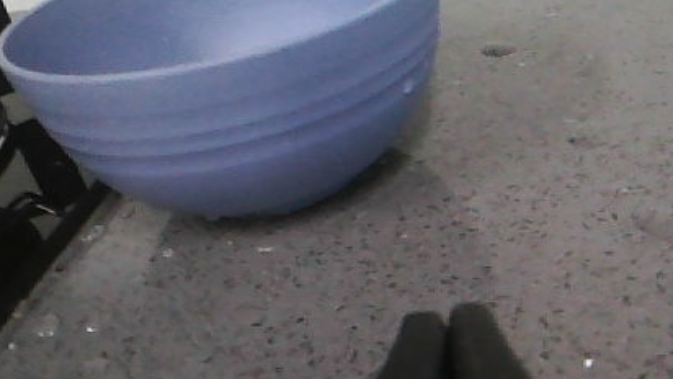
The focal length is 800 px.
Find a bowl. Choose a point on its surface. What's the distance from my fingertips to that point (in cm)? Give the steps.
Where the fingertips would meet: pixel (456, 366), depth ~ 11.7 cm
Bowl: pixel (226, 77), depth ~ 21.2 cm
Ahead = object depth - fingertip depth = 21.2 - 11.7 = 9.5 cm
Right of the fingertips ~ -6.0 cm
Down from the fingertips ~ -5.1 cm
Total distance = sqrt(ahead**2 + right**2 + down**2) = sqrt(9.5**2 + (-6.0)**2 + (-5.1)**2) = 12.3 cm
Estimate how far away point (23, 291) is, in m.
0.262
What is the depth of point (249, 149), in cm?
22.7
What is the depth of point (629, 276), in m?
0.223
